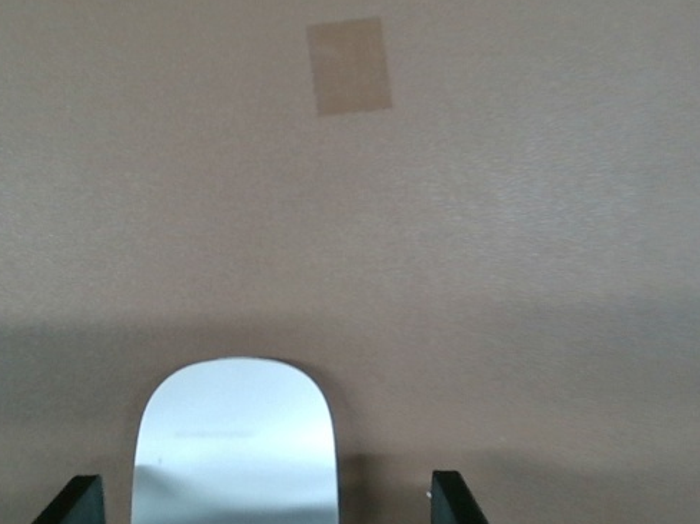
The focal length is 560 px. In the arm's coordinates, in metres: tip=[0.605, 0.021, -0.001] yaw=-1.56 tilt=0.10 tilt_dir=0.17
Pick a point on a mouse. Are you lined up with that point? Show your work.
Mouse: at (235, 483)
Going straight down, the gripper lands at: (270, 483)
Offset right in the picture ~ -0.009 m
Offset up in the picture ~ 0.004 m
Picture right, in the arm's axes = (cos(yaw), sin(yaw)) = (cos(-1.56), sin(-1.56)) = (0.011, -1.000)
Picture up, in the arm's axes = (-sin(yaw), cos(yaw)) = (1.000, 0.011)
Move = offset right * picture right + offset up * picture up = -0.009 * (0.011, -1.000) + 0.004 * (1.000, 0.011) = (0.004, 0.009) m
Goal = tip + move = (0.605, 0.021) + (0.004, 0.009) = (0.609, 0.030) m
Distance to move = sqrt(0.004**2 + 0.009**2) = 0.010 m
Lined up (within 0.02 m)? 0.010 < 0.02, so yes
